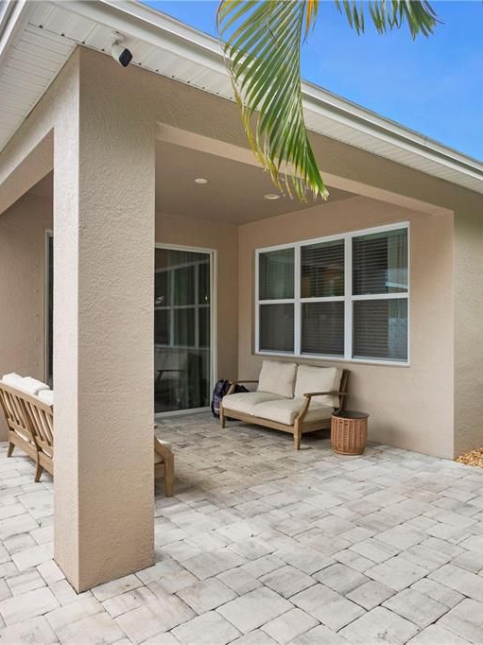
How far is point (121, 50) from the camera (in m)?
2.629
